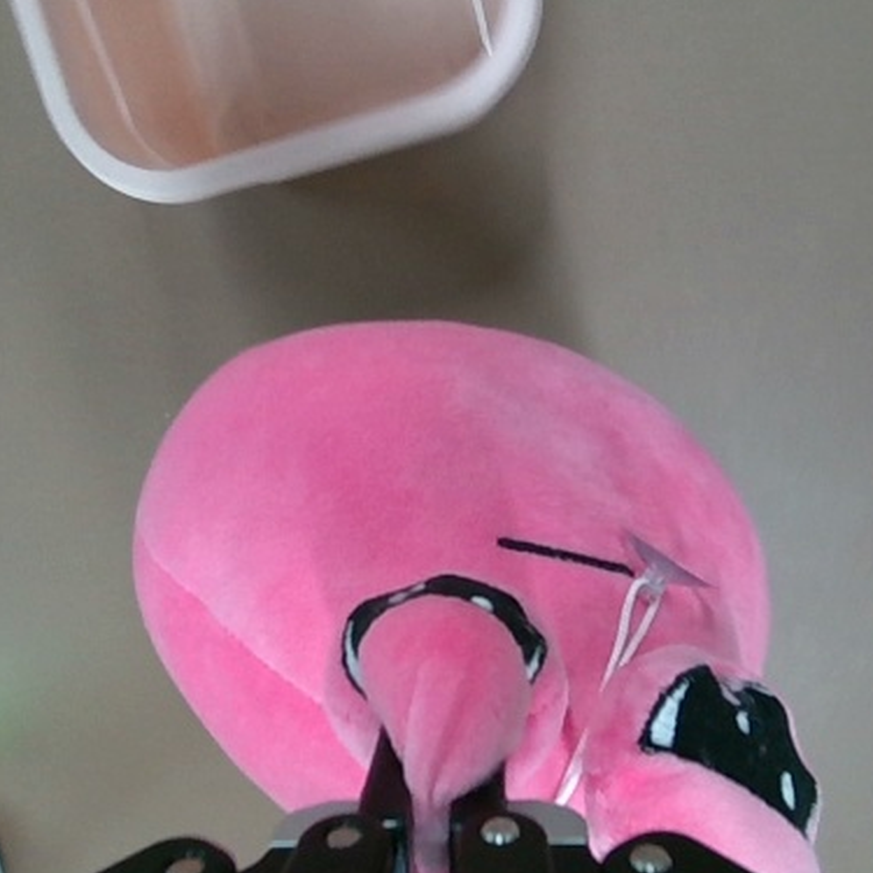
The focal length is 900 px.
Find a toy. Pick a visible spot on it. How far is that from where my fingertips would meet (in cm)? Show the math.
Where the fingertips would meet: at (444, 762), depth ~ 16.4 cm
Toy: at (434, 534), depth ~ 20.5 cm
Ahead = object depth - fingertip depth = 20.5 - 16.4 = 4.1 cm
Right of the fingertips ~ -0.5 cm
Down from the fingertips ~ -3.7 cm
Straight-line distance = sqrt(ahead**2 + right**2 + down**2) = sqrt(4.1**2 + (-0.5)**2 + (-3.7)**2) = 5.5 cm
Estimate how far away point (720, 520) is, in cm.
23.3
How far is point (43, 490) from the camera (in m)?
0.602
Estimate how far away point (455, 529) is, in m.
0.206
